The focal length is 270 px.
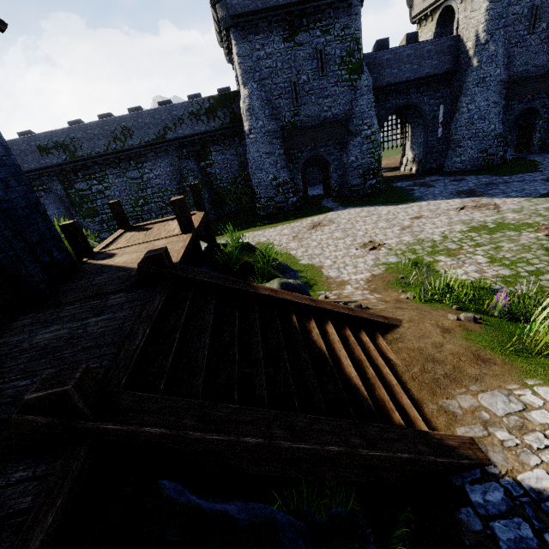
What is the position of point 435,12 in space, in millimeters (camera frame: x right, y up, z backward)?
(15417, 25120, -26312)

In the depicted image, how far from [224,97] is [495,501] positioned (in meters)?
28.4

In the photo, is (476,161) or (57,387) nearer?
(57,387)

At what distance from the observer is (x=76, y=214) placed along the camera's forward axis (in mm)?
27141

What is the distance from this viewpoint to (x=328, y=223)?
18672 millimetres

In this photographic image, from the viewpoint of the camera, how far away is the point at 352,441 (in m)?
2.99

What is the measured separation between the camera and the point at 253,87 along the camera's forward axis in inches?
849

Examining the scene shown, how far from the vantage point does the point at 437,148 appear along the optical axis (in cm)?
2861

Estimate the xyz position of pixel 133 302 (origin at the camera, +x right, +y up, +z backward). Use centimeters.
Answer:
(-233, -46, -454)

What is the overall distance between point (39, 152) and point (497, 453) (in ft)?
111

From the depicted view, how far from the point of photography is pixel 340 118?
23391 mm

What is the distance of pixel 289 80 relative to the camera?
21.8 meters

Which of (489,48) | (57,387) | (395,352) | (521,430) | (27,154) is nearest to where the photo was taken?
(57,387)

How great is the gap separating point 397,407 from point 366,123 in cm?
2506

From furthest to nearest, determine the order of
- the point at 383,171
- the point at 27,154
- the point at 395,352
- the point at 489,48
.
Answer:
1. the point at 383,171
2. the point at 27,154
3. the point at 489,48
4. the point at 395,352

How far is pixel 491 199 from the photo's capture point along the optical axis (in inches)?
659

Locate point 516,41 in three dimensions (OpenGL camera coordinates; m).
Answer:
(19.82, 19.05, -22.45)

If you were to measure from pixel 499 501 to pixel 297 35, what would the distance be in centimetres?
2699

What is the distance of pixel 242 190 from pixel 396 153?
33.0 meters

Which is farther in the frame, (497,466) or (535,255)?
(535,255)

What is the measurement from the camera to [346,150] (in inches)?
959

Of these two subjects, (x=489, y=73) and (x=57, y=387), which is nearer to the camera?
(x=57, y=387)

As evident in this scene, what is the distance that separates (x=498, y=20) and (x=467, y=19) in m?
2.49
